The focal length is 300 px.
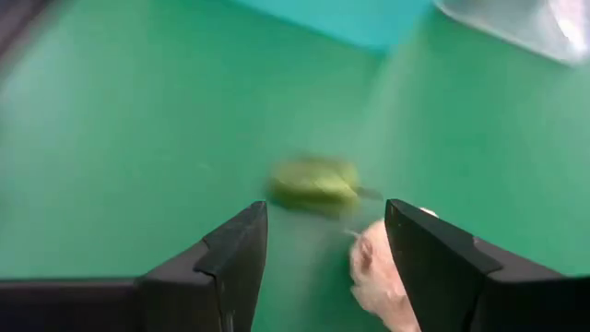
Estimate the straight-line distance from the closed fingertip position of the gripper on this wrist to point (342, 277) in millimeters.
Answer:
43

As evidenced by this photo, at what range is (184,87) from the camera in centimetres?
16.0

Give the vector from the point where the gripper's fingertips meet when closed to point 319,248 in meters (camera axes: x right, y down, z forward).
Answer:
(0.001, 0.020, 0.030)

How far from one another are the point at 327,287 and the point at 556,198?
0.486 feet

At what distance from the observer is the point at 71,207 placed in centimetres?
12.8

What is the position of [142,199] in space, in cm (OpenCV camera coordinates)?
(-6.8, 1.5, 13.4)

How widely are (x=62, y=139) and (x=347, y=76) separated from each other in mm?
153

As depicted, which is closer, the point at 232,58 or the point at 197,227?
the point at 197,227

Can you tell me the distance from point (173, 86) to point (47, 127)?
61 millimetres

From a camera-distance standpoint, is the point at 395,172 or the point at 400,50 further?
the point at 400,50

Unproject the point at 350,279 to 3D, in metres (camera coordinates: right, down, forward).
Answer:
(0.026, 0.052, 0.136)

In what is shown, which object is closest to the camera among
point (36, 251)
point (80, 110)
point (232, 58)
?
point (36, 251)

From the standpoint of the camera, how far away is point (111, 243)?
0.125 meters

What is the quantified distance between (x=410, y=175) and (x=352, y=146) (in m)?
0.035

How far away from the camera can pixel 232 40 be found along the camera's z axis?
17.8cm

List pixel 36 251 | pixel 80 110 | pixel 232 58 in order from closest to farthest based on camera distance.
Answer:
pixel 36 251, pixel 80 110, pixel 232 58

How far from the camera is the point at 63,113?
14.3 centimetres

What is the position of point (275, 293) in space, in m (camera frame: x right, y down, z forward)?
(-0.008, 0.055, 0.129)

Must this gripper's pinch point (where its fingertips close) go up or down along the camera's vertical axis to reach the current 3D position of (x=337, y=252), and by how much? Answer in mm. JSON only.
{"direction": "down", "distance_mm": 22}

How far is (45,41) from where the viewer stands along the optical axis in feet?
0.516

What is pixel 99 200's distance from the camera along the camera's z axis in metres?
0.131

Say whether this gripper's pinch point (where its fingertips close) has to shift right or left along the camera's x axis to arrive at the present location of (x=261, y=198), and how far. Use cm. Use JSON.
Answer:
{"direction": "left", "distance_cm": 2.6}

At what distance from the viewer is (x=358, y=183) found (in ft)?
0.510

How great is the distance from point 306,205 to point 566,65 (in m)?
0.231

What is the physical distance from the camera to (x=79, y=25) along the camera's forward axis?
164 mm

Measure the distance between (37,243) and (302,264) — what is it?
110 mm
